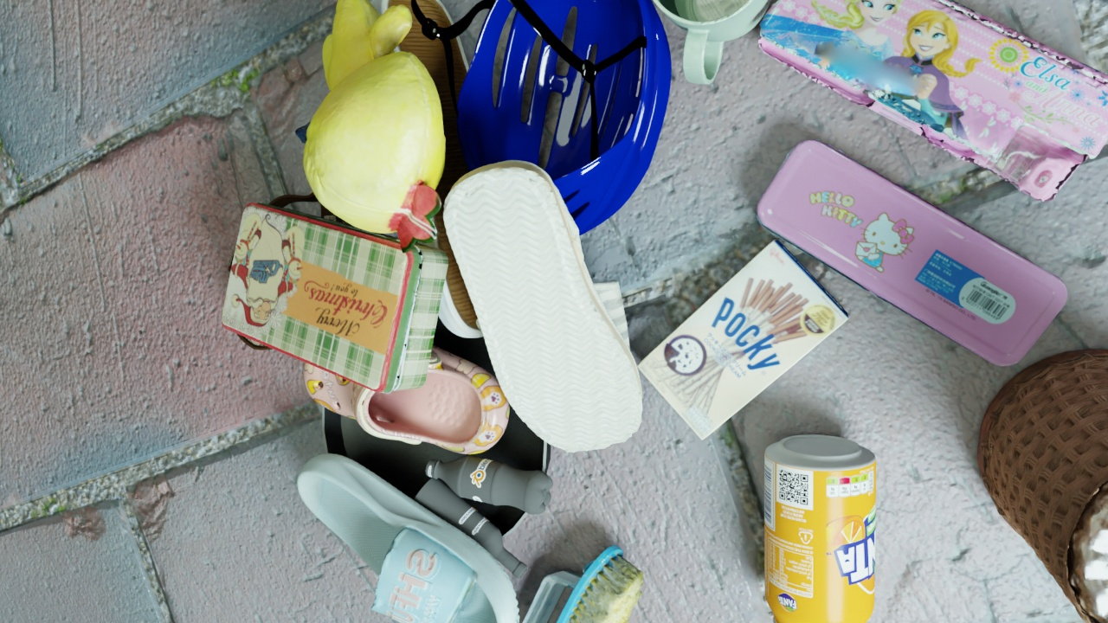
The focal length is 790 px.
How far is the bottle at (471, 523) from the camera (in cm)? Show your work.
Opposite edges: (421, 488), (526, 570)
Real size across the line of sight ≈ 11.6 cm
Apparent size = √((526 - 421)² + (570 - 488)²) = 133 px
Distance from the camera = focal length · real size / apparent size = 790 · 11.6 / 133 = 68.9 cm
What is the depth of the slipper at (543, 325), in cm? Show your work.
Opposite edges: (479, 167), (600, 448)
Real size across the line of sight ≈ 23.3 cm
Apparent size = √((600 - 479)² + (448 - 167)²) = 306 px
Distance from the camera = focal length · real size / apparent size = 790 · 23.3 / 306 = 60.2 cm
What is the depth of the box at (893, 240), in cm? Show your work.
Opposite edges: (775, 174), (1043, 332)
Real size across the line of sight ≈ 22.6 cm
Apparent size = √((1043 - 775)² + (332 - 174)²) = 311 px
Distance from the camera = focal length · real size / apparent size = 790 · 22.6 / 311 = 57.4 cm
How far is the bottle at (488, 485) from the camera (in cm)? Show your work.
Opposite edges: (425, 468), (550, 495)
Real size across the line of sight ≈ 10.9 cm
Apparent size = √((550 - 425)² + (495 - 468)²) = 128 px
Distance from the camera = focal length · real size / apparent size = 790 · 10.9 / 128 = 67.3 cm
